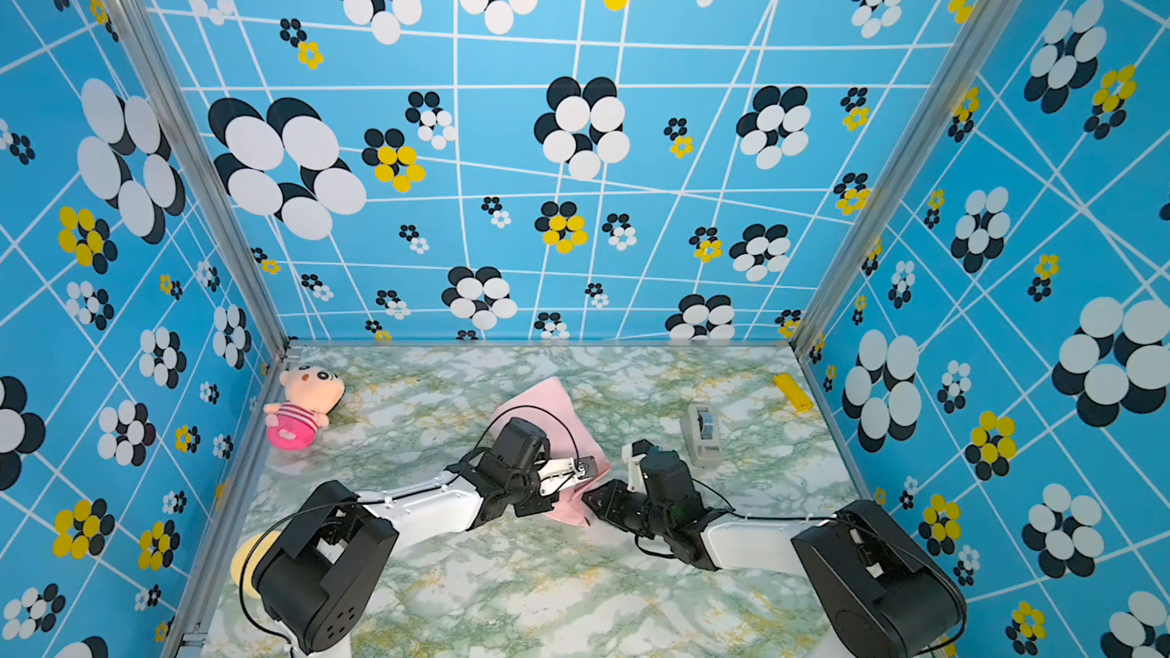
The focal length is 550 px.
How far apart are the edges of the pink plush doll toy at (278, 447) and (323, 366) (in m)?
0.176
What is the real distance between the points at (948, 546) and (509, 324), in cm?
88.3
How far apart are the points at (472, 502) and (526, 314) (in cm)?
65.6
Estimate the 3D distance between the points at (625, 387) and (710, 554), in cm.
51.8
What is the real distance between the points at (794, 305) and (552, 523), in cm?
73.3
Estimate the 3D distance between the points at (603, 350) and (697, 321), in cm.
22.2
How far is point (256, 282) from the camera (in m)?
1.120
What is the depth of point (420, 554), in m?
0.918
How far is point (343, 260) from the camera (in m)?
1.107
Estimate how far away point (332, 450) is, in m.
1.055
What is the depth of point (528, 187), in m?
0.989
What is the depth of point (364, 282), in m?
1.153
